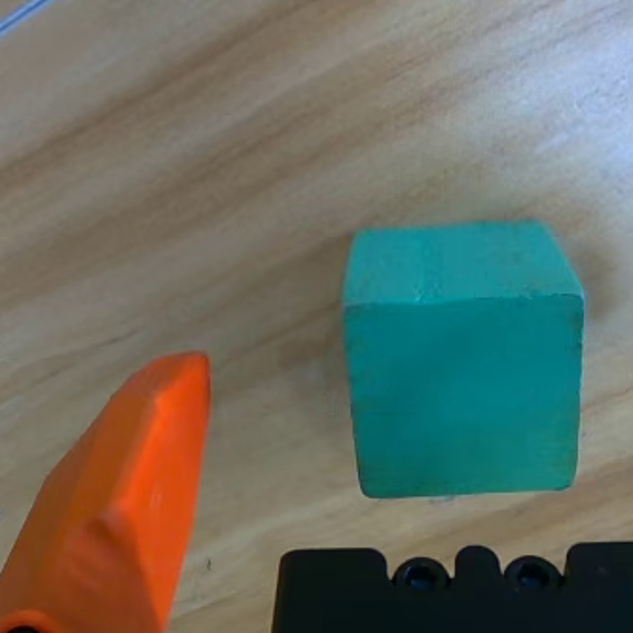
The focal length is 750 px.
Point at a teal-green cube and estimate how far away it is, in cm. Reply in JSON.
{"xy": [465, 313], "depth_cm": 12.4}
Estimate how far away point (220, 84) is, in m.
0.147
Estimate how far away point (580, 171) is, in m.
0.153
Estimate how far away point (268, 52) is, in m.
0.144
